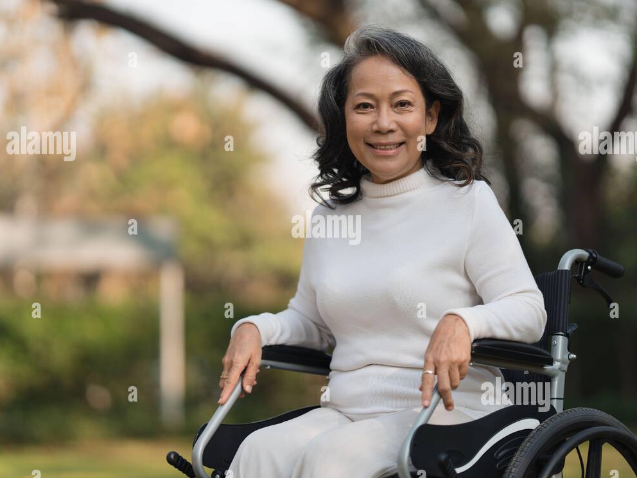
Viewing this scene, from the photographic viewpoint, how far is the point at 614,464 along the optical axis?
780cm

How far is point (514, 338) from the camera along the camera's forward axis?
245 centimetres

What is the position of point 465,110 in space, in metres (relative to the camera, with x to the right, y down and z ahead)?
(0.37, -0.32, 2.84)

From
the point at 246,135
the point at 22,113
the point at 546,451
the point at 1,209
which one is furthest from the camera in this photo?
the point at 246,135

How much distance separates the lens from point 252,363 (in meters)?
2.72

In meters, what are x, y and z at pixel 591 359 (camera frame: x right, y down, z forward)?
(2.96, 1.30, 12.17)

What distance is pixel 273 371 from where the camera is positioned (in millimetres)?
11007

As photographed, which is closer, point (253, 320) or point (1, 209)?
point (253, 320)

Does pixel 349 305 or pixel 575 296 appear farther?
pixel 575 296

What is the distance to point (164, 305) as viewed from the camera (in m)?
11.1

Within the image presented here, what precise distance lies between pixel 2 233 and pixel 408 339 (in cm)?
948

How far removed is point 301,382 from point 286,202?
27.4 metres

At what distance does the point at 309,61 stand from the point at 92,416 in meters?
4.43

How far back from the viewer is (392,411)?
254 centimetres

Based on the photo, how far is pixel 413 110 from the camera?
2652 mm

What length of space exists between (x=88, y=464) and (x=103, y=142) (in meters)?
12.8

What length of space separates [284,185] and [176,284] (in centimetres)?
2419

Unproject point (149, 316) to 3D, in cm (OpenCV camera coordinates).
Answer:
(-171, 79, 1145)

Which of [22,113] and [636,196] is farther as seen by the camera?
[22,113]

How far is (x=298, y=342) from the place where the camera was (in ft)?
9.41

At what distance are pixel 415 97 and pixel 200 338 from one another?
914 centimetres

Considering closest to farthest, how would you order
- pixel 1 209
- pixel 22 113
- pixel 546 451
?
pixel 546 451
pixel 22 113
pixel 1 209

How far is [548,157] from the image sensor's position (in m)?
17.4
